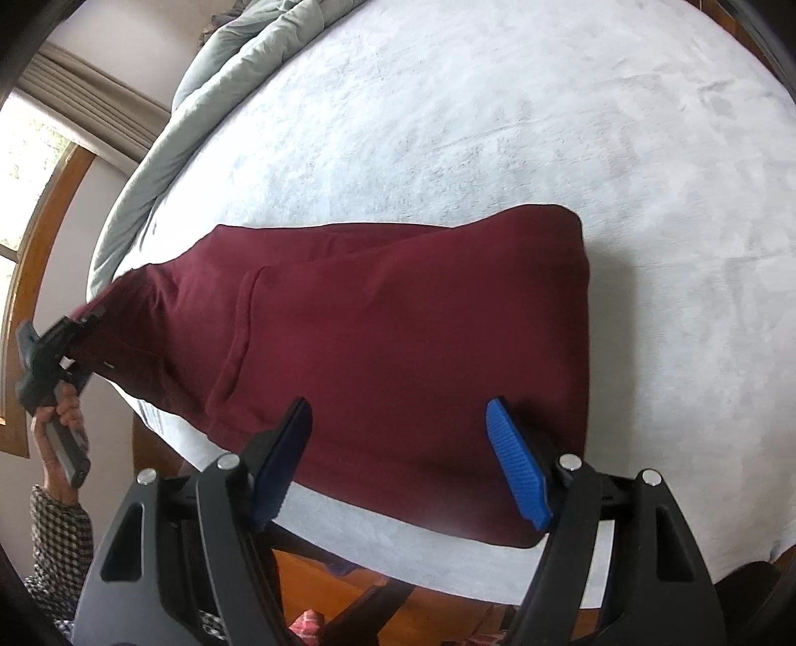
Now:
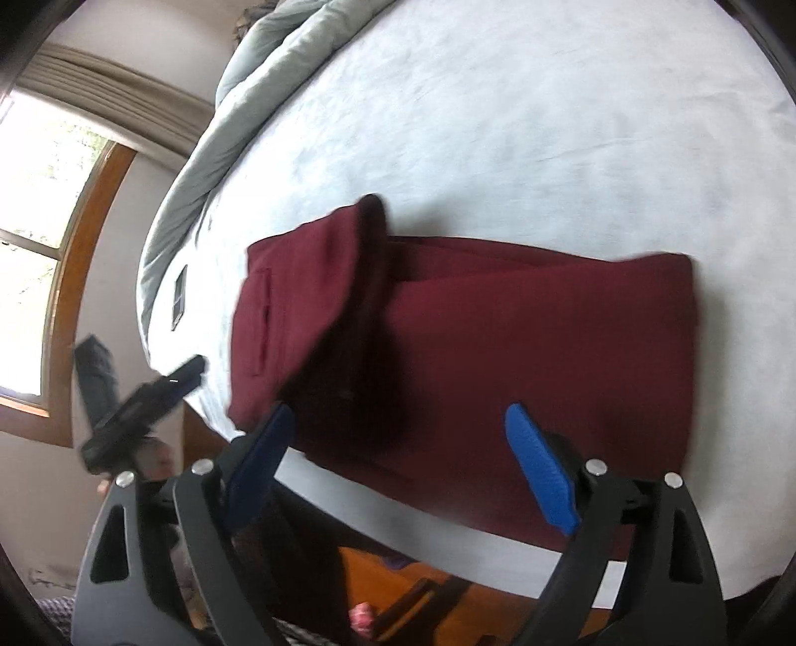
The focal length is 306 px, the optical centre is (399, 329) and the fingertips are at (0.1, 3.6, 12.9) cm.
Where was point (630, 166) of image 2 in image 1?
[525, 144]
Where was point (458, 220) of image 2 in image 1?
[354, 209]
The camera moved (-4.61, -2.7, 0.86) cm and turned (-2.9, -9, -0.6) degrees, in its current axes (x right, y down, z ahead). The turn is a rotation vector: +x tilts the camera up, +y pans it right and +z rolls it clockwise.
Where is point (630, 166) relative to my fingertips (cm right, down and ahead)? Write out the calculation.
Same point in image 1: (525, 144)
Lens distortion: too large to triangulate
Depth ≈ 15.3 cm
Right of the camera ≈ 17.1 cm
Down from the camera ≈ -12.2 cm
Offset = (right, down, depth) − fingertips = (17.1, -12.2, 15.3) − (0.1, 3.6, 12.9) = (17.0, -15.8, 2.4) cm
Between the fingers? no
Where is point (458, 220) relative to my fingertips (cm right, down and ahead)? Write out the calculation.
Same point in image 1: (354, 209)
Lens distortion: too large to triangulate
Depth ≈ 23.3 cm
Right of the camera ≈ 4.8 cm
Down from the camera ≈ -8.8 cm
Offset = (right, down, depth) − fingertips = (4.8, -8.8, 23.3) − (0.1, 3.6, 12.9) = (4.7, -12.4, 10.4) cm
Between the fingers? no
